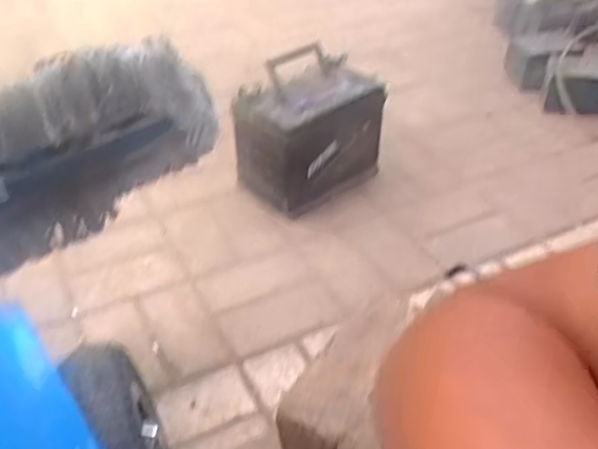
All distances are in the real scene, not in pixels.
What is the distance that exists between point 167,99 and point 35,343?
0.296m

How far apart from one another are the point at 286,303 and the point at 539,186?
0.574m

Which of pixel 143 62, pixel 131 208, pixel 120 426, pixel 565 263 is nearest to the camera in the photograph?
pixel 565 263

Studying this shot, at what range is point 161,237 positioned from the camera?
47.52 inches

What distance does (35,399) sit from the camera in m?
0.540

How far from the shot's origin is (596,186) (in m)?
1.280

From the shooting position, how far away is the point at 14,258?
0.828 metres

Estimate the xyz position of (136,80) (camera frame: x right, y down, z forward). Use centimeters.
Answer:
(-17.4, -15.4, 69.1)

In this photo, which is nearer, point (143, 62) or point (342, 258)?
point (143, 62)

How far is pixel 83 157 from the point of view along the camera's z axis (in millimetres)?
739

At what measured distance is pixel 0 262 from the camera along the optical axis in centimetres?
82.3

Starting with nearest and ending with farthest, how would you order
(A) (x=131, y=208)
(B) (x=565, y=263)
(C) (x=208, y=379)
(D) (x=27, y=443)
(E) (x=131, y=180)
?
(B) (x=565, y=263)
(D) (x=27, y=443)
(E) (x=131, y=180)
(C) (x=208, y=379)
(A) (x=131, y=208)

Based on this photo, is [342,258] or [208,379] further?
[342,258]

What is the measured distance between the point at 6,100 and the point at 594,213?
1.018 m

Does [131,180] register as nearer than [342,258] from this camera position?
Yes

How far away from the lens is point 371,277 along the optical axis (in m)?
1.101

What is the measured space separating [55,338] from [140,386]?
36.8 centimetres

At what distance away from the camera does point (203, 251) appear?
3.946 ft

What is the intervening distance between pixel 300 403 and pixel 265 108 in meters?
0.577

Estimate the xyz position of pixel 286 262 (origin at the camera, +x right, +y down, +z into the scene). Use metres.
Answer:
(-0.022, 0.065, 1.107)

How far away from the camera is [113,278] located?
3.630ft

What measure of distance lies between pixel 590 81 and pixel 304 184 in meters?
0.695

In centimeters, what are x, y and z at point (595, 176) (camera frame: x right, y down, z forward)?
(58.5, -9.4, 130.6)
